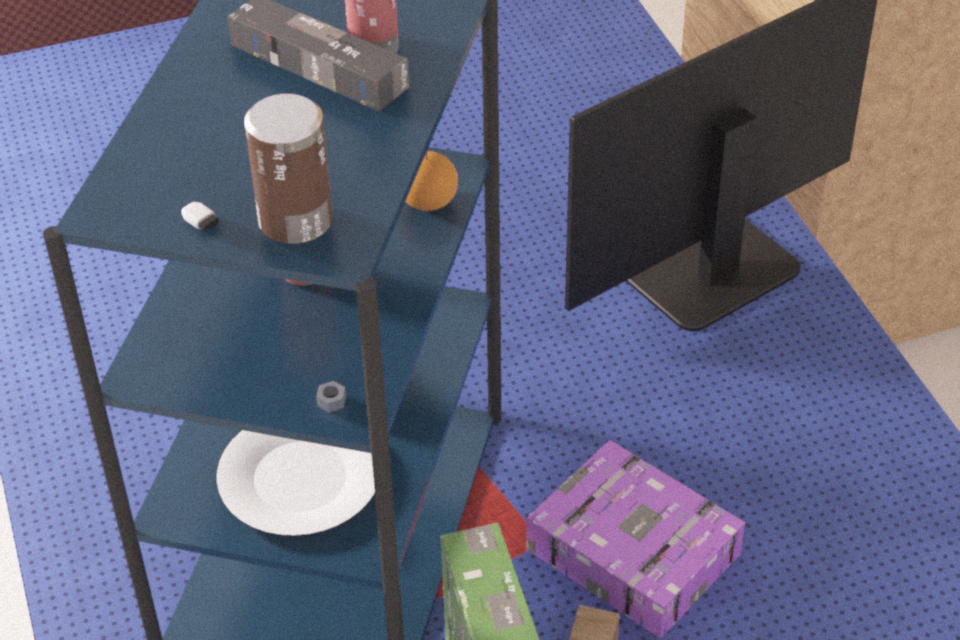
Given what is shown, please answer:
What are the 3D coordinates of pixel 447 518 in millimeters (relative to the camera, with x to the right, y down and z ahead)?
(-40, 244, 2134)

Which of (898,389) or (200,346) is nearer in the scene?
(200,346)

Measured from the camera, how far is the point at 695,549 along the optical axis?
203.0 cm

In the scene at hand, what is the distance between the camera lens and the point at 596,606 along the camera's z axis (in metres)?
2.051

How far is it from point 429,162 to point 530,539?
1.661ft

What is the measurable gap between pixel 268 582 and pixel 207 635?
99 millimetres

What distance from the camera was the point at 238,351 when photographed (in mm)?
1743

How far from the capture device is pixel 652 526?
2055 millimetres

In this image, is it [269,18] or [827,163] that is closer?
[269,18]

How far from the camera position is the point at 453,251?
1844mm

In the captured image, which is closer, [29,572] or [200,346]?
[200,346]

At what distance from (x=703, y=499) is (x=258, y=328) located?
0.623 metres

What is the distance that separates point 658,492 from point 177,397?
25.93 inches

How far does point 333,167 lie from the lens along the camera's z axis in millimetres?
1610

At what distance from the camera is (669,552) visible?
202.7 centimetres

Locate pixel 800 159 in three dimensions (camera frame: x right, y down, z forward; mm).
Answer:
(449, -225, 2431)

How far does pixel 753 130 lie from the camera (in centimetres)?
227.1
